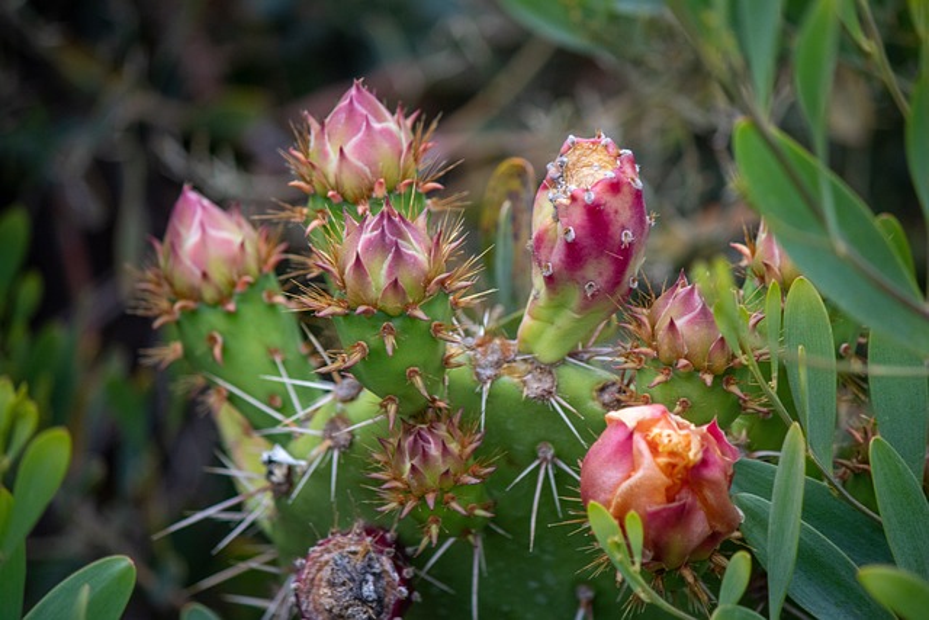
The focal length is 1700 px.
Input: Which is closer to the camera if you compare the orange flower at 664,481 and the unopened flower bud at 356,148?
Output: The closer one is the orange flower.
Input: how long is the thing, the spiny cactus fruit at 584,244
Output: It's about 5.4 cm long.
Input: Would the orange flower at 664,481 go between two walls 6 cm apart?
Output: yes
Input: Edge to edge, how wide is the unopened flower bud at 356,148?
Output: Around 2.7 cm across.
Input: How wide must the gripper open to fit around the spiny cactus fruit at 584,244?
Output: 2.7 cm wide.
